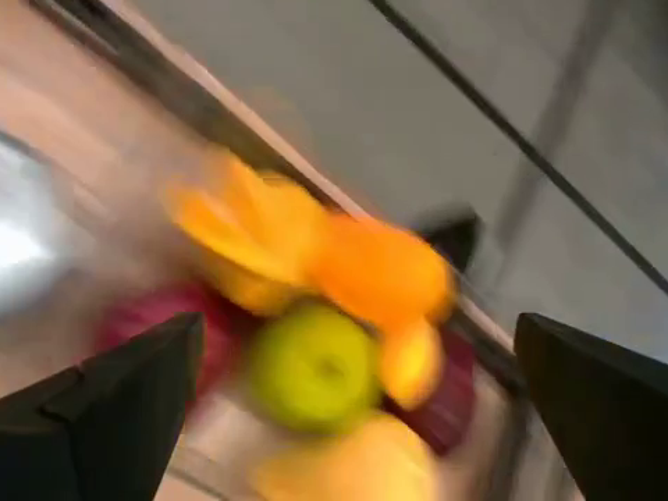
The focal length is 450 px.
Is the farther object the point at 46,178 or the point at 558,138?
the point at 558,138

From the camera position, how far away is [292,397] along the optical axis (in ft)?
0.763

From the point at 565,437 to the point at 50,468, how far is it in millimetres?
89

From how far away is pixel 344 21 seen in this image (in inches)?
63.73

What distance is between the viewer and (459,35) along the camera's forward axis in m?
1.893

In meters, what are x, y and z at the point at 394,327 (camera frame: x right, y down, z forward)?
(0.033, 0.043, 0.253)

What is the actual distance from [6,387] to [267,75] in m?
1.334

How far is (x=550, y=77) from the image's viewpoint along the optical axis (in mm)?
2117

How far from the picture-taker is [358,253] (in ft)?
0.744

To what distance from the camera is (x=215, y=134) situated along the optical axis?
31.6 centimetres

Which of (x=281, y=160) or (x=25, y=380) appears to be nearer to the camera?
(x=25, y=380)

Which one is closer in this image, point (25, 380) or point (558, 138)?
point (25, 380)

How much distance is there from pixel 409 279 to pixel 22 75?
0.857 ft

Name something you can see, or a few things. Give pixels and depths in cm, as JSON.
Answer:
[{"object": "green apple", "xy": [319, 369], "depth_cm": 23.8}]

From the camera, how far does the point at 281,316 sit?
245 millimetres

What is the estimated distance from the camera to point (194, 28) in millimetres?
1331

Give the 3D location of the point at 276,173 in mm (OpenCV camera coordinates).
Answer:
(-42, -55, 324)
